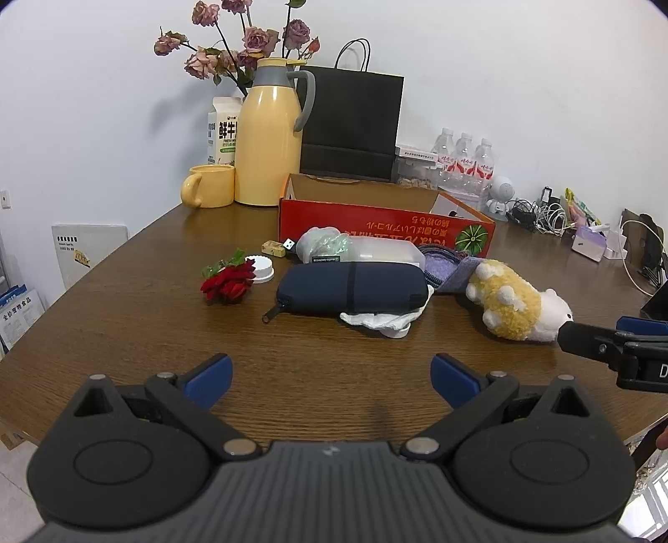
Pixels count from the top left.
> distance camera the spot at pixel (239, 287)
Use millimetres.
280
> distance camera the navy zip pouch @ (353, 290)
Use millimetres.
276
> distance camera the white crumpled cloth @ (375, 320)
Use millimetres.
268
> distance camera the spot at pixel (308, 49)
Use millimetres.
509
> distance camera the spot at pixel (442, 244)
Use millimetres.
444
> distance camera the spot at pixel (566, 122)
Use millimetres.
734
